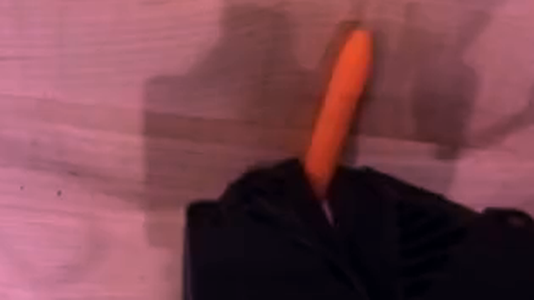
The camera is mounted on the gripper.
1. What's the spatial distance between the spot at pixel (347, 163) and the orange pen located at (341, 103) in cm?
Just about 2.3 cm.
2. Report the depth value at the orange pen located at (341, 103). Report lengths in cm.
About 20.3 cm from the camera.
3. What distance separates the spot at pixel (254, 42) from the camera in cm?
Approximately 18.6 cm.
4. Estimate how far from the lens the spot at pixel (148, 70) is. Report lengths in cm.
Close to 18.4 cm.
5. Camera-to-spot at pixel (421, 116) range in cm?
Depth: 21.1 cm.
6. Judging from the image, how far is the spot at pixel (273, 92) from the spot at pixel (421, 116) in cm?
roughly 5.0 cm
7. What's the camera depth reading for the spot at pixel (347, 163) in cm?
Around 21.4 cm.
